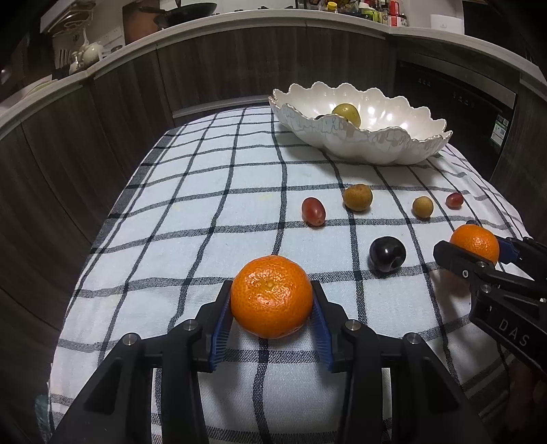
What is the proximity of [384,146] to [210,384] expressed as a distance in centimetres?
25.0

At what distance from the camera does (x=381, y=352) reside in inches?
2.38

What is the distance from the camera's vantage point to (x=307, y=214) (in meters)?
0.171

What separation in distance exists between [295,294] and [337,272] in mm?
63

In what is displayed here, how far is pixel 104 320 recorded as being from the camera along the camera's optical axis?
0.386 feet

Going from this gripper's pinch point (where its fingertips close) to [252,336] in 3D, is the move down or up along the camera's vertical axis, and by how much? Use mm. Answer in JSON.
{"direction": "down", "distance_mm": 29}

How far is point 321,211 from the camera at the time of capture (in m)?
0.171

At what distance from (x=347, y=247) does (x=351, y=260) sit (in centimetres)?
1.3

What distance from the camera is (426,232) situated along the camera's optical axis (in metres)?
0.160

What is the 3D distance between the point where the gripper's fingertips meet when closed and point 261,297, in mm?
41

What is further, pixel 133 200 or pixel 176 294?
pixel 133 200

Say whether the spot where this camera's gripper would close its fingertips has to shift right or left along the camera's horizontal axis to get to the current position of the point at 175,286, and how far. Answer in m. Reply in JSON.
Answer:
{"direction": "left", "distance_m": 0.071}

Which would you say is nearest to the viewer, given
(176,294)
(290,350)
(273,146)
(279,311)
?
(279,311)

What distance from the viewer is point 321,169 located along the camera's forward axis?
0.773 ft

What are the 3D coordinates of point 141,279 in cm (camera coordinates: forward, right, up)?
(14.5, -10.6, -3.8)

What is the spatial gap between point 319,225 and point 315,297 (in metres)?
0.089

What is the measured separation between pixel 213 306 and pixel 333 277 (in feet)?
0.289

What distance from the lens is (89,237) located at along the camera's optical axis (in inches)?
25.00

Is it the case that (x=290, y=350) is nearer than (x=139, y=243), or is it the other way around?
(x=290, y=350)

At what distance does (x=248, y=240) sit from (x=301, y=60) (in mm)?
837

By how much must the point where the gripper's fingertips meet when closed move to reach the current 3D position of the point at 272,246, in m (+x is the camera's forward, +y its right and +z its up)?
(0.033, 0.001, 0.024)

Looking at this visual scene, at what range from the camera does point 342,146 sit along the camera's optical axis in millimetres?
207

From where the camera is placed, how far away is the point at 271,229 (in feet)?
0.576

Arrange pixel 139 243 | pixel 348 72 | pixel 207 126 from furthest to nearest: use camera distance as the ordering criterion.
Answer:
pixel 348 72 → pixel 207 126 → pixel 139 243

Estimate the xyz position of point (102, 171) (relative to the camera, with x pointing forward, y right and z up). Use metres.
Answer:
(0.718, -0.790, 0.283)

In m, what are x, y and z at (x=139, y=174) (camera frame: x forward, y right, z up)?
(0.252, -0.189, 0.083)

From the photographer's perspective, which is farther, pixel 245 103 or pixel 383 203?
pixel 245 103
